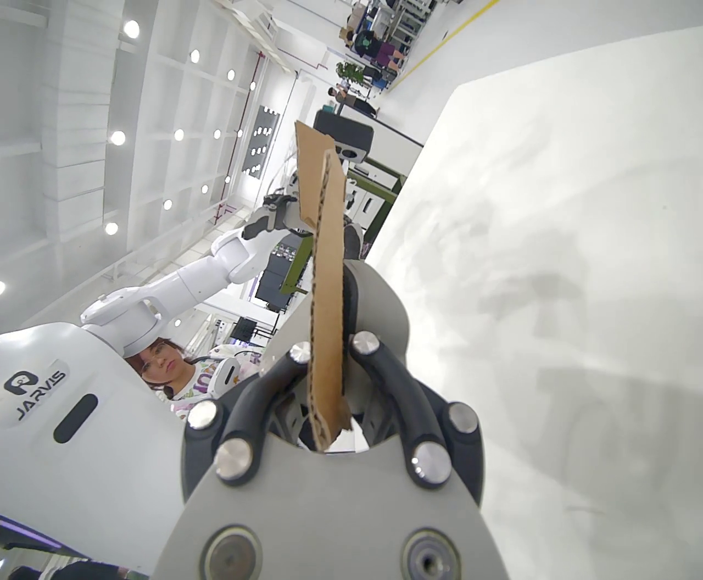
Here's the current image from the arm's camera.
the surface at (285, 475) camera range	6 centimetres
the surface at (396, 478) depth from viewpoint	6 centimetres
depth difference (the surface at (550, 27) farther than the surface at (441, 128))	62 centimetres
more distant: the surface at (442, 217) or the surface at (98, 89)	the surface at (98, 89)
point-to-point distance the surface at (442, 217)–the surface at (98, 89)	535 centimetres
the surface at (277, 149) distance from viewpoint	617 centimetres
